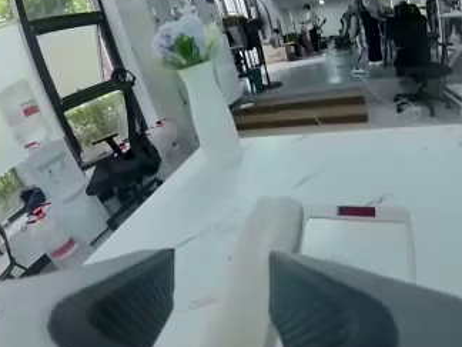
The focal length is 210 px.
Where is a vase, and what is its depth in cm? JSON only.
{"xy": [216, 130], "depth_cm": 47.4}
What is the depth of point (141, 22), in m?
1.961
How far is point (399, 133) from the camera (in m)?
0.402
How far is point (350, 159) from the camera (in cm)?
38.6
